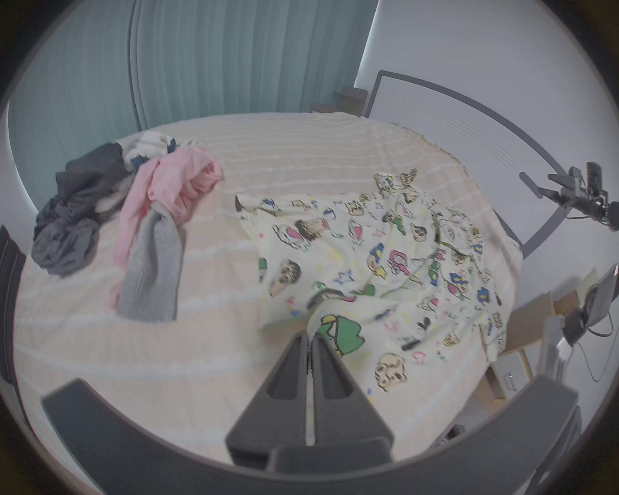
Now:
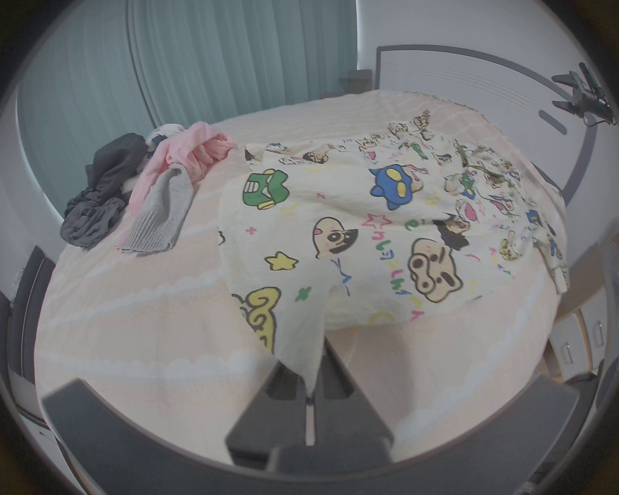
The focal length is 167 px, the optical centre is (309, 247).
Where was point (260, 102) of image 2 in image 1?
[249, 103]
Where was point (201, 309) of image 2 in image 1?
[222, 389]
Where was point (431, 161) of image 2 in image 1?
[408, 236]
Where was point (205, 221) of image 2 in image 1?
[203, 296]
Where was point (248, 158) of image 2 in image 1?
[238, 207]
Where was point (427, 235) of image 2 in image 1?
[390, 334]
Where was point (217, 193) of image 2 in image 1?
[209, 257]
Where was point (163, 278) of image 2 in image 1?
[172, 355]
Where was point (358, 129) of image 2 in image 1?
[347, 177]
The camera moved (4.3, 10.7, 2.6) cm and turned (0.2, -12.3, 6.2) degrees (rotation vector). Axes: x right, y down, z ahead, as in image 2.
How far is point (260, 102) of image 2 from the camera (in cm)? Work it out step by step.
Match in image 1: (249, 103)
Lens distortion: too large to triangulate
Depth: about 103.4 cm
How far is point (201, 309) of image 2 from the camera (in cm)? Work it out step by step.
Match in image 1: (222, 389)
Lens distortion: too large to triangulate
Depth: about 11.9 cm
